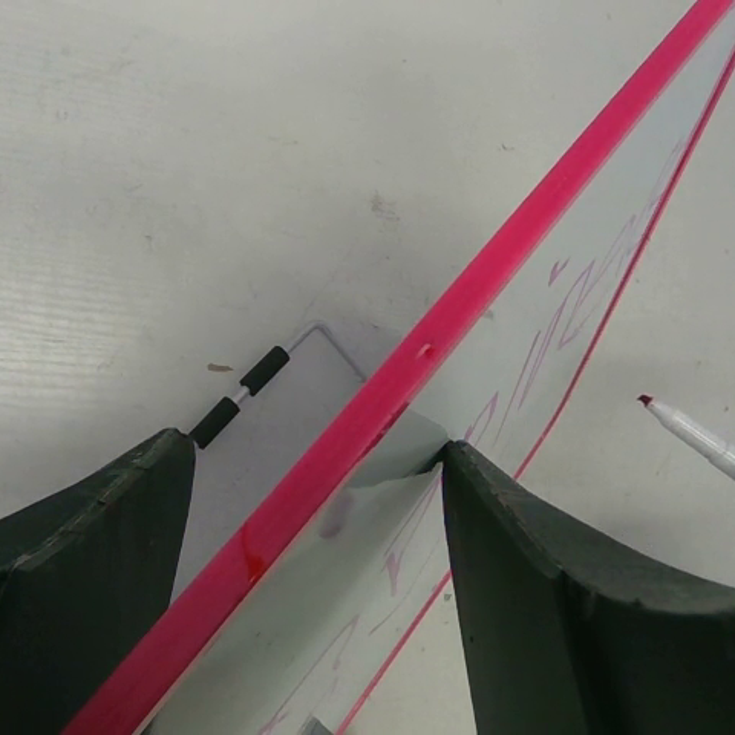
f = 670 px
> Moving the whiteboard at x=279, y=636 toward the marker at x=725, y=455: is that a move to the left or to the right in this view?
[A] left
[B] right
[B]
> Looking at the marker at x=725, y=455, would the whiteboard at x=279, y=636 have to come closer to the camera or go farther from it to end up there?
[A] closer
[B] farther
[B]
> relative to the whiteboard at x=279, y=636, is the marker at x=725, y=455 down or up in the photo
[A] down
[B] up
[B]
